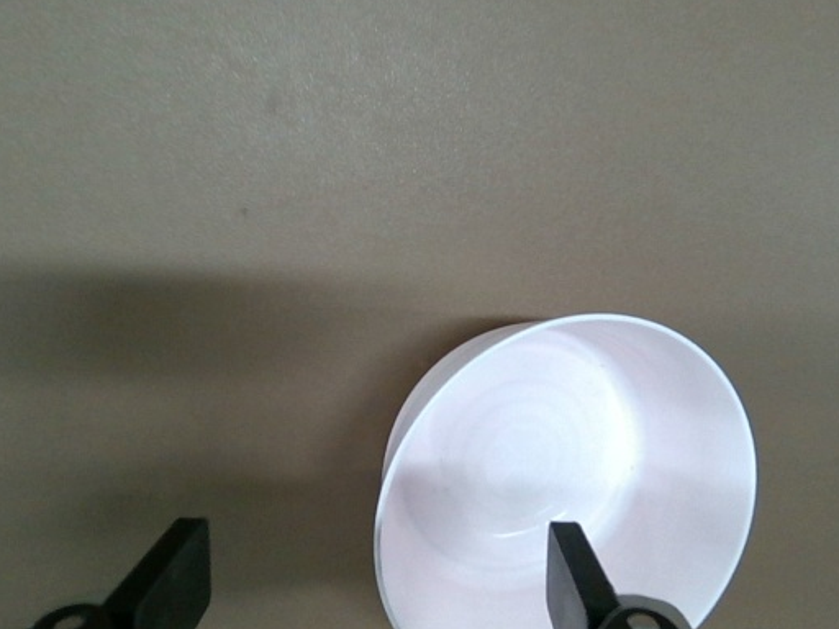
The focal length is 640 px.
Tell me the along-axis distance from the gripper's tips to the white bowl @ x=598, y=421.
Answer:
5 centimetres along the approach axis.
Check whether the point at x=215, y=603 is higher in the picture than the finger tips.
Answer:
No.
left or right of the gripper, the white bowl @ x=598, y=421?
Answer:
Right, as far as I can tell.
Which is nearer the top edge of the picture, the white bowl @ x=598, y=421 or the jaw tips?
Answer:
The white bowl @ x=598, y=421 is closer to the top edge than the jaw tips.
